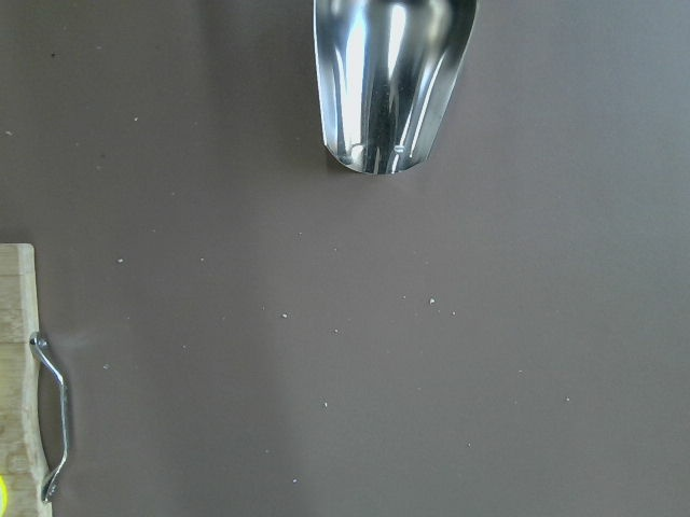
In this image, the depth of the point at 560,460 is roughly 35 centimeters.
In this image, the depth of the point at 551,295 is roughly 35 centimeters.
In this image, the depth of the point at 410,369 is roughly 35 centimeters.
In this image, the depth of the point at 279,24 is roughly 33 centimeters.
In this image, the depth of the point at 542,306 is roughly 35 centimeters.
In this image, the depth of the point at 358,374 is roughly 35 centimeters.
